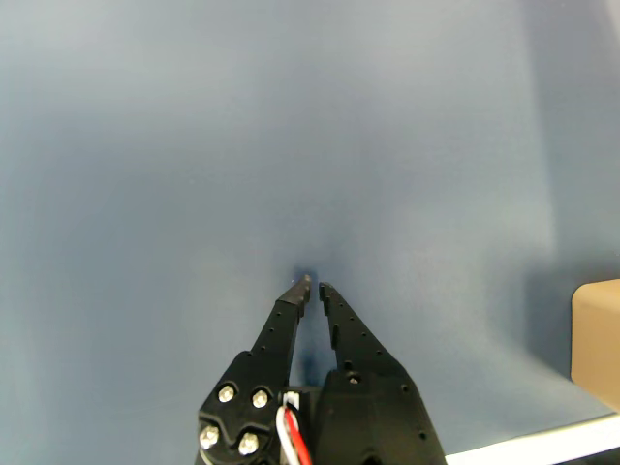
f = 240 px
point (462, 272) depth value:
0.175 meters
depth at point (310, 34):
0.174 meters
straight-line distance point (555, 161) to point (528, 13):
0.112 meters
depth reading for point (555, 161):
0.172 meters
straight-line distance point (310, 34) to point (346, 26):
0.027 meters
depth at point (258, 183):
0.180 meters
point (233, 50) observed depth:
0.177 meters
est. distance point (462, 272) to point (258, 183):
0.165 meters
